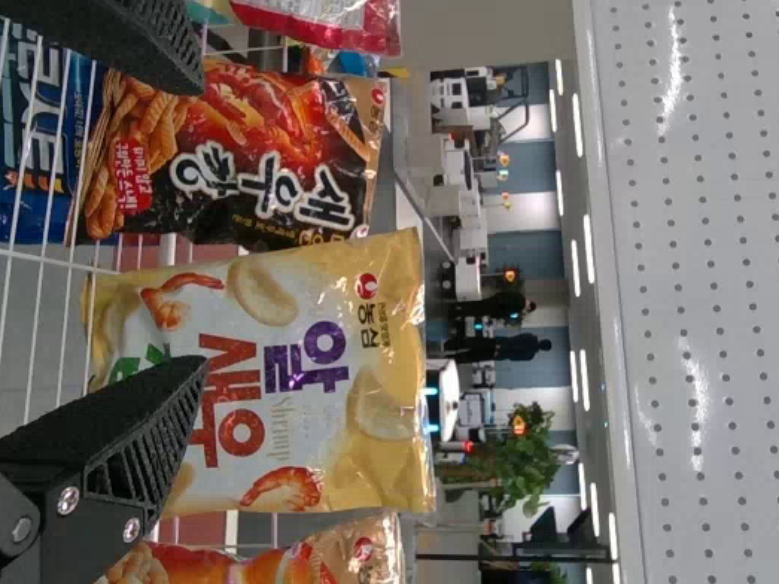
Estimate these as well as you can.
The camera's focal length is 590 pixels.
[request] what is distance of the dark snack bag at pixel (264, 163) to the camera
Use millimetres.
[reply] 425
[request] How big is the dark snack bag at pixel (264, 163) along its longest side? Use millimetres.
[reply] 201
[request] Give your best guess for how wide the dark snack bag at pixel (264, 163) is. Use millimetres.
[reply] 135
